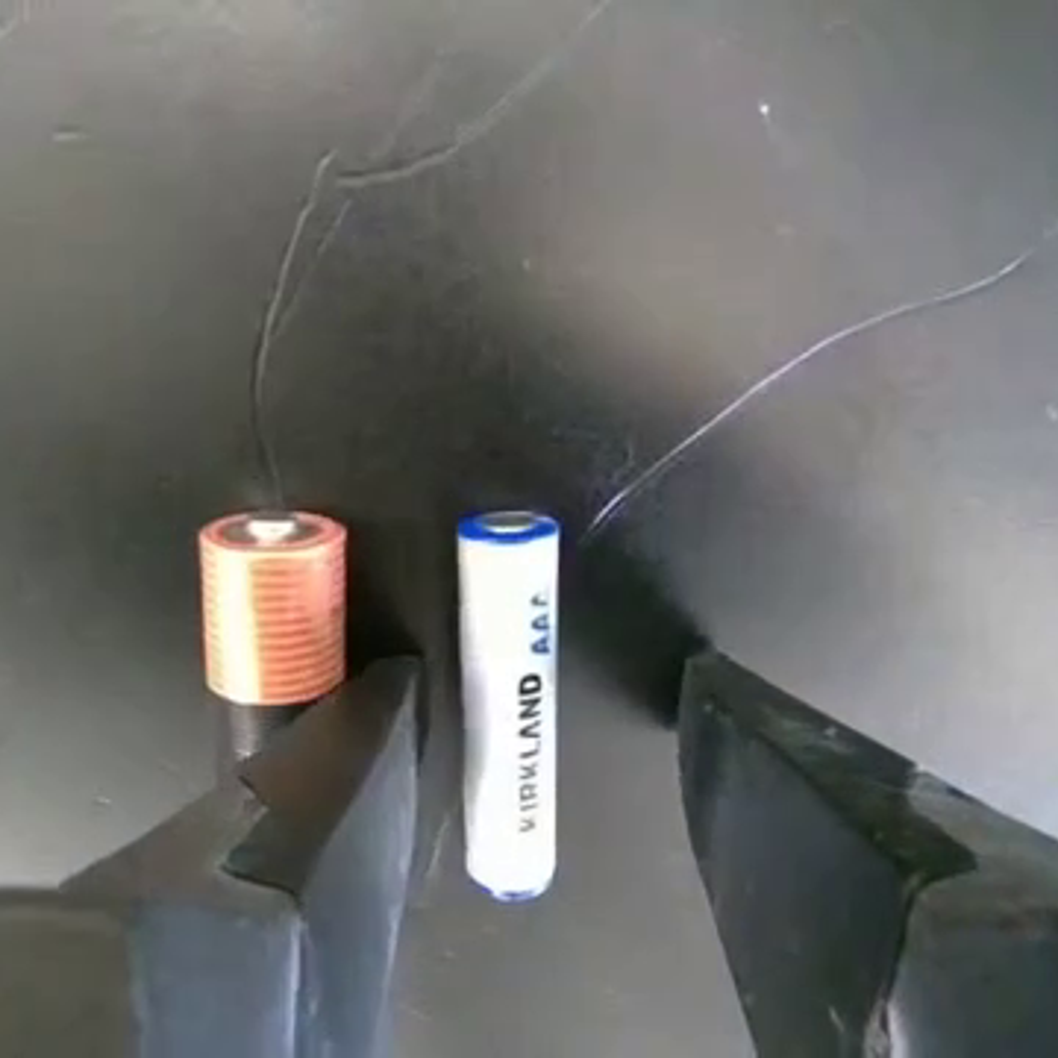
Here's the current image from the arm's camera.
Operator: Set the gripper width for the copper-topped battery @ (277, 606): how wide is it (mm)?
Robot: Something like 13 millimeters.
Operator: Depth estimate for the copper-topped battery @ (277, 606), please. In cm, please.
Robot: 8.7 centimeters from the camera.
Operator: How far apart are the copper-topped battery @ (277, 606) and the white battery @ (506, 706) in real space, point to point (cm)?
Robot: Looks like 2.5 centimeters.
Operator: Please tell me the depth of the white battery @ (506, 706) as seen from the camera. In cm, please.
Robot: About 9.4 centimeters.
